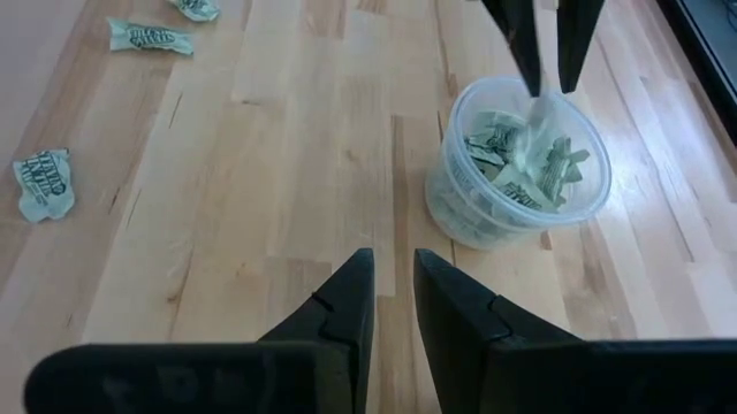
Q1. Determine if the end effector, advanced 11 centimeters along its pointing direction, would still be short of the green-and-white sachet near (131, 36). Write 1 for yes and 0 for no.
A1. 1

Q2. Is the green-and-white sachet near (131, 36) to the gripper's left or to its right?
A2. left

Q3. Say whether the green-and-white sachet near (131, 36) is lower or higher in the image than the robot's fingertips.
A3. higher

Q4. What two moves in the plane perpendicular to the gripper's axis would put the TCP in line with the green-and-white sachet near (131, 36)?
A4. left 19.2 centimeters; up 7.6 centimeters

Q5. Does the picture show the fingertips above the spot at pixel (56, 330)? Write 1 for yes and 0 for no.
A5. 1

